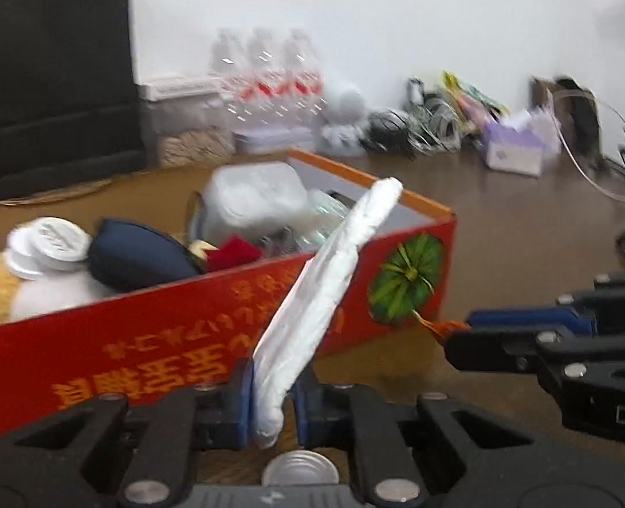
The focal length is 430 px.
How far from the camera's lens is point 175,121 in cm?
51.9

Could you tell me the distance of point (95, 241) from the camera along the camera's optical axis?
21.1cm

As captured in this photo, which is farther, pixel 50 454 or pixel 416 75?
pixel 416 75

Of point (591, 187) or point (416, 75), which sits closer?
point (591, 187)

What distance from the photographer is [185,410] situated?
0.282ft

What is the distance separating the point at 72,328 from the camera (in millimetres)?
157

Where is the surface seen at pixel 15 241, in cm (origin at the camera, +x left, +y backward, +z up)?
(18.0, -21.5, 0.9)

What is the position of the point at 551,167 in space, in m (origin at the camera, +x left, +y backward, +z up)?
(-0.463, -0.722, 0.165)

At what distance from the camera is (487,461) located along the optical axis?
0.07 m

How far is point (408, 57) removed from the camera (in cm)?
82.6

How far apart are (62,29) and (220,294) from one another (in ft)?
1.50

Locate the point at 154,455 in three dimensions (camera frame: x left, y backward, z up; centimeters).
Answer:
(2.8, -6.7, -3.6)

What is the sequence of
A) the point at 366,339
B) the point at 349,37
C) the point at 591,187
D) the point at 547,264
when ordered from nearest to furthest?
the point at 366,339 → the point at 547,264 → the point at 591,187 → the point at 349,37

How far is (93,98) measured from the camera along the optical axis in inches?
18.19

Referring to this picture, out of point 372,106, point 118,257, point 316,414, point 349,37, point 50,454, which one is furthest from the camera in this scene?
point 372,106

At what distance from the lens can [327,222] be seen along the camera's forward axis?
0.30 m

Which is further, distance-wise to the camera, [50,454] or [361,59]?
[361,59]

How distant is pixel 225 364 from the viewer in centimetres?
20.6

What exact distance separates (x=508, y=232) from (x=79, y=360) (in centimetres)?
41.2

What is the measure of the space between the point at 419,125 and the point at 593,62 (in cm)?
107.2

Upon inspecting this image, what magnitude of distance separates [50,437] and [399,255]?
199 millimetres

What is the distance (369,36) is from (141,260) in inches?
28.76

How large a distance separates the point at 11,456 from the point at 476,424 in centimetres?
9.4
